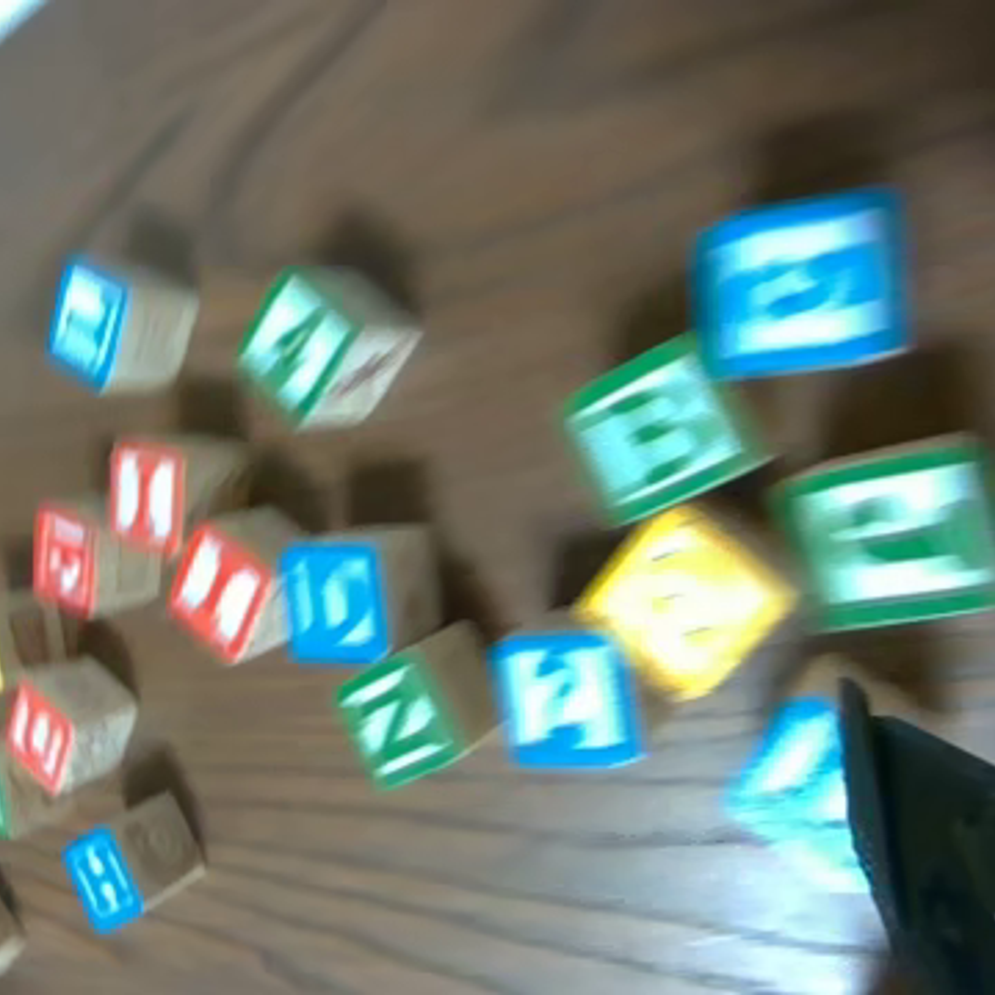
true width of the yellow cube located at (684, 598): 3.2 centimeters
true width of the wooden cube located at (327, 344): 3.9 centimeters
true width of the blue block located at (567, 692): 3.1 centimeters
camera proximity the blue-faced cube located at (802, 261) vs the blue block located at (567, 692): The blue-faced cube
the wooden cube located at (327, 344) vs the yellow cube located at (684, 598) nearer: The yellow cube
